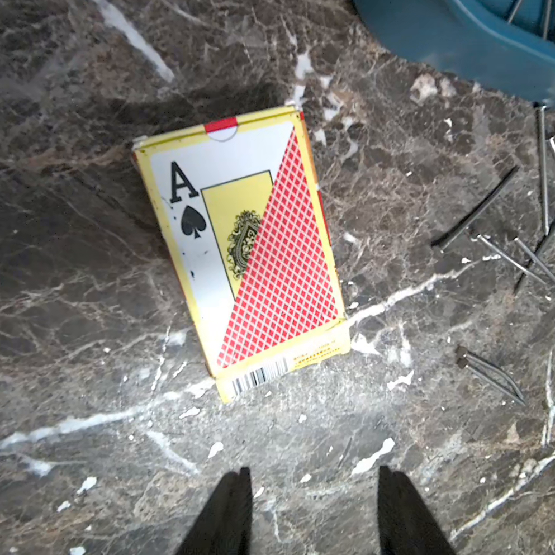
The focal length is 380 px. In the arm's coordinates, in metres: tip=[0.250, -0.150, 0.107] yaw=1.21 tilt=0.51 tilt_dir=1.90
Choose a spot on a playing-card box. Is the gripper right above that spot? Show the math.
Playing-card box: at (231, 183)
Going straight down, the gripper lands at: (249, 375)
Error right in the picture ≈ -0.005 m
Error up in the picture ≈ 0.075 m
Picture right, in the arm's axes = (cos(yaw), sin(yaw)) = (cos(1.21), sin(1.21)) = (0.353, 0.936)
Picture up, in the arm's axes = (-sin(yaw), cos(yaw)) = (-0.936, 0.353)
Move = error right × picture right + error up × picture up = -0.005 × (0.353, 0.936) + 0.075 × (-0.936, 0.353) = (-0.072, 0.022) m
Goal = tip + move = (0.250, -0.150) + (-0.072, 0.022) = (0.178, -0.128) m
Length of the move = √((-0.072)² + 0.022²) = 0.075 m
Lined up (within 0.02 m)? 0.075 ≥ 0.02, so no
